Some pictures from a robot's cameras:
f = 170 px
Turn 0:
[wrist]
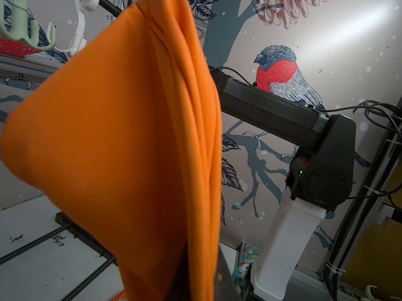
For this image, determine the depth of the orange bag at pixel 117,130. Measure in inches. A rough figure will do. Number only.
3
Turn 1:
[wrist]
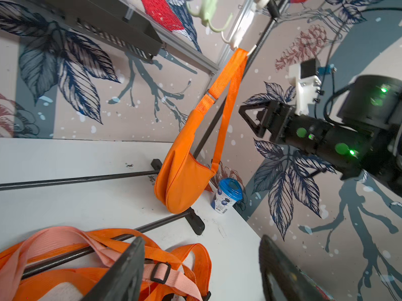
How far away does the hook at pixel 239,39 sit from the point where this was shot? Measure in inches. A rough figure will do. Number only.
15
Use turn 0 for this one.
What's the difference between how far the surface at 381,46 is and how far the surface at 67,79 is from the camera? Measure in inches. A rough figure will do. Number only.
14
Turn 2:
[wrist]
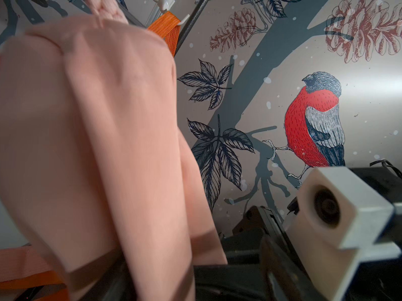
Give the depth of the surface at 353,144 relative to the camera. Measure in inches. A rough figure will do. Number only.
21
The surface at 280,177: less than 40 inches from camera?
yes
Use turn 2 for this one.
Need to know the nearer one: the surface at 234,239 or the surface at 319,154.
surface at 234,239
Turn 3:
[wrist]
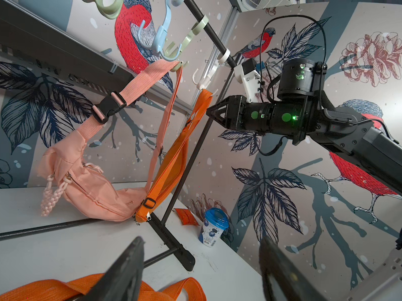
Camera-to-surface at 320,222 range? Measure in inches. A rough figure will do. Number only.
23
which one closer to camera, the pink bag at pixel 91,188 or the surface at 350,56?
pink bag at pixel 91,188
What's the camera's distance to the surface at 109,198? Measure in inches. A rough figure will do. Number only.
17
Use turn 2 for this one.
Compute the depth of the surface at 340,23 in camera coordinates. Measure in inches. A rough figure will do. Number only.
19
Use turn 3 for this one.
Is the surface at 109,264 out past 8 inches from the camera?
yes
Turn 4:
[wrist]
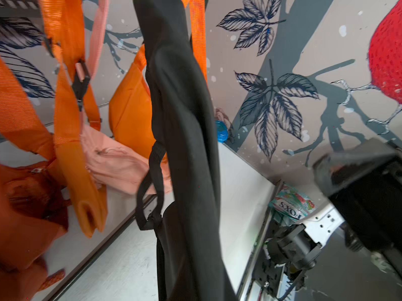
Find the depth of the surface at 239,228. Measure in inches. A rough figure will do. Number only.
21
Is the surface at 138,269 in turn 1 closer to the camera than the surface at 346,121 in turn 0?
yes
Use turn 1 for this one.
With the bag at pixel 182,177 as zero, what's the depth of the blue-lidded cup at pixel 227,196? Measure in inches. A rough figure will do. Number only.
8
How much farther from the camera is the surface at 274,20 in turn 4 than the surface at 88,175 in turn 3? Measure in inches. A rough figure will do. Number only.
3
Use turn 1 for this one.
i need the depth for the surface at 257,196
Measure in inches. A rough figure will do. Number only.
28
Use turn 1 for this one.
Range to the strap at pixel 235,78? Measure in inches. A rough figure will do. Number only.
16
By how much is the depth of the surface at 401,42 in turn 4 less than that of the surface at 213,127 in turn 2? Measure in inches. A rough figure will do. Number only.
11
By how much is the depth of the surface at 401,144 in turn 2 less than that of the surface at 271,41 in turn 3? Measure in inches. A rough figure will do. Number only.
8
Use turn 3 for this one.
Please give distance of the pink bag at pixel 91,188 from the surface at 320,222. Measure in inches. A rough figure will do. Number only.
28
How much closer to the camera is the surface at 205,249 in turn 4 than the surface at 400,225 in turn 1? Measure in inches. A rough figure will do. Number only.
16
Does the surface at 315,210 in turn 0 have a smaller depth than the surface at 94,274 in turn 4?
yes
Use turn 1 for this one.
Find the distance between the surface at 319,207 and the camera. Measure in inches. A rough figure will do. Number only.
22
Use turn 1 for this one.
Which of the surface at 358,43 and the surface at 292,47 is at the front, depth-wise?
surface at 358,43
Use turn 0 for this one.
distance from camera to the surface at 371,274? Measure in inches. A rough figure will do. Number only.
22
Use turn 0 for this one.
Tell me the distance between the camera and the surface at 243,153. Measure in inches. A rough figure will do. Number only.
23
